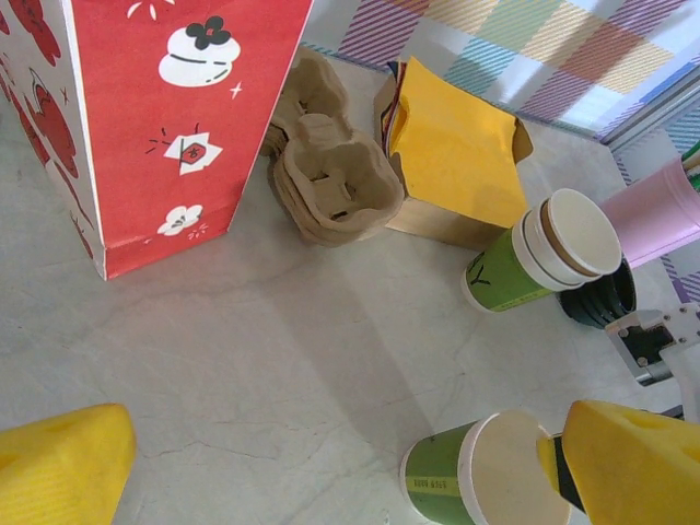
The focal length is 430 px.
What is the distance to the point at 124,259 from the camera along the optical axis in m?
0.318

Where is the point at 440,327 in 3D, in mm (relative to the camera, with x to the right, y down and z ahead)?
(101, 67, 452)

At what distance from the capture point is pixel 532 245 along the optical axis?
0.389 metres

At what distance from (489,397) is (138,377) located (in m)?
0.330

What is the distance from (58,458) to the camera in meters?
0.071

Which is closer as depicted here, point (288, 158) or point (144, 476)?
point (144, 476)

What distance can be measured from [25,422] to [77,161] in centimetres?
17.5

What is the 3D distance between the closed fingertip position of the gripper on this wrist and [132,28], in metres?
0.173

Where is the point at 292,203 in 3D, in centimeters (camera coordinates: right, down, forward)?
(-4.5, -5.3, 37.8)

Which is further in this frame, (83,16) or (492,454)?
(492,454)

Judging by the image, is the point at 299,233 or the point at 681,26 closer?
the point at 299,233

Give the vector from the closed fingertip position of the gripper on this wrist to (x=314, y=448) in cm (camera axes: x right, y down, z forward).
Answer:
(-2.4, 11.3, 25.1)

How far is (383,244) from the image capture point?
0.469 meters

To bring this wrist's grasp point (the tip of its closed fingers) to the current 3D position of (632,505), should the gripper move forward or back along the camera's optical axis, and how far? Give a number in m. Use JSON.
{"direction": "back", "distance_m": 0.020}

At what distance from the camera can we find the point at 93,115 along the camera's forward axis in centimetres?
19.4

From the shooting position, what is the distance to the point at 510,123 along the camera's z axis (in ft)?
1.959

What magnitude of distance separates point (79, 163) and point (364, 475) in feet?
0.996

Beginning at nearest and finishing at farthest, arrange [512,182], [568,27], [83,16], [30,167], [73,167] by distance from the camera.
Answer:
[83,16]
[73,167]
[30,167]
[512,182]
[568,27]

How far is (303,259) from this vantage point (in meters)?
0.417

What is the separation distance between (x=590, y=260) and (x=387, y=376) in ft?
0.675

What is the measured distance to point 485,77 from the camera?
0.677 m

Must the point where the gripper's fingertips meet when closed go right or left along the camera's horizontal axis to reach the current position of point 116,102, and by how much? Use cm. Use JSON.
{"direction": "left", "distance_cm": 10.5}

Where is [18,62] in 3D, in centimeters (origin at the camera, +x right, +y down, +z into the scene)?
(-16.6, -10.3, 21.7)

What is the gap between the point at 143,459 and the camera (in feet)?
0.956

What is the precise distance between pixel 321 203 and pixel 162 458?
25.0 cm

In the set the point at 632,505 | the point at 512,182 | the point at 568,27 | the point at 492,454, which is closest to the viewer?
the point at 632,505

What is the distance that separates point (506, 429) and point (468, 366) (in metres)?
0.156
